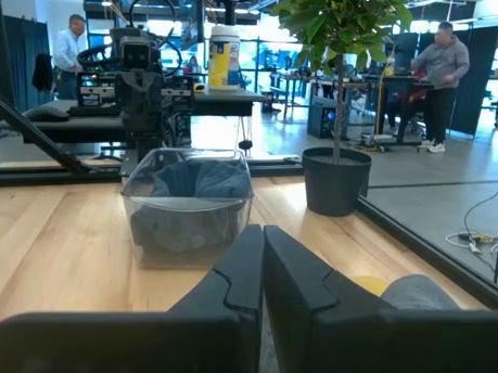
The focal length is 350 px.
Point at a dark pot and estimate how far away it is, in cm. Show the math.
Location: (335, 181)
Opposite edges: (305, 182), (367, 182)
Apparent size = 367 − 305 = 62 px
True size ≈ 10.3 cm
Distance = focal length × true size / apparent size = 350 × 10.3 / 62 = 58.1 cm
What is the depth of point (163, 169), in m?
0.470
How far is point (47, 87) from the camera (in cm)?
343.6
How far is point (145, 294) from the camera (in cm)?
39.6
